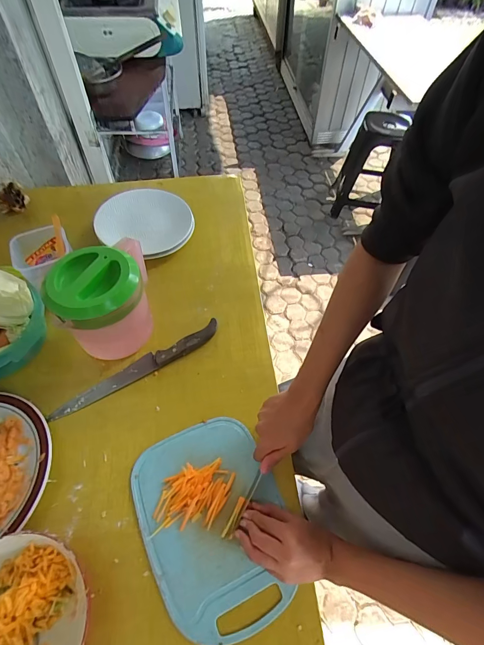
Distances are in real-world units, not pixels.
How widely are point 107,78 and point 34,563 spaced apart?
5.033 feet

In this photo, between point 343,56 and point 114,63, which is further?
point 343,56

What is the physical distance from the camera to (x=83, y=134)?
1203 millimetres

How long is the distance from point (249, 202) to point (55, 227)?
1.662m

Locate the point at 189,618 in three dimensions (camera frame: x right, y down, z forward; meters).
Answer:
(-0.061, 0.345, 0.400)

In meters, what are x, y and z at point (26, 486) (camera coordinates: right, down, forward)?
(-0.294, 0.223, 0.467)

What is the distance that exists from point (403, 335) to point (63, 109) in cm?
129.3

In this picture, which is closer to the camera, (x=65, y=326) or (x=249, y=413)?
(x=65, y=326)

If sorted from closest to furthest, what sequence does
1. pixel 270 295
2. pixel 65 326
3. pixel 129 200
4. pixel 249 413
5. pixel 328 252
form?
pixel 65 326 → pixel 249 413 → pixel 129 200 → pixel 270 295 → pixel 328 252

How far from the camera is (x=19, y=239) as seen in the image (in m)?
0.605

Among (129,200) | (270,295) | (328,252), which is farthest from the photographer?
(328,252)

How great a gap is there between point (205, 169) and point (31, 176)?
1603mm

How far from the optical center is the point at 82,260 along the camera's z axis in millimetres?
528

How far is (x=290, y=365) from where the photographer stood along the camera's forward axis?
150.4cm

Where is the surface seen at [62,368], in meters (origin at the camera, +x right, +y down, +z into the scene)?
(-0.313, 0.080, 0.598)

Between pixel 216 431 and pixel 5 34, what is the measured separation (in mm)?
1079

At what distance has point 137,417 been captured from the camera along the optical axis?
53.4cm

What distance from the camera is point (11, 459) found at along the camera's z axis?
0.487 metres

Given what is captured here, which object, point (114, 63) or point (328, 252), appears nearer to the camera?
point (114, 63)

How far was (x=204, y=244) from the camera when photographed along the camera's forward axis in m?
0.740

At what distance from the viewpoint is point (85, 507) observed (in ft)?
1.531

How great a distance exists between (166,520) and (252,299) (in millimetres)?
393

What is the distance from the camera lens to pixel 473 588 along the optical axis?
11.86 inches
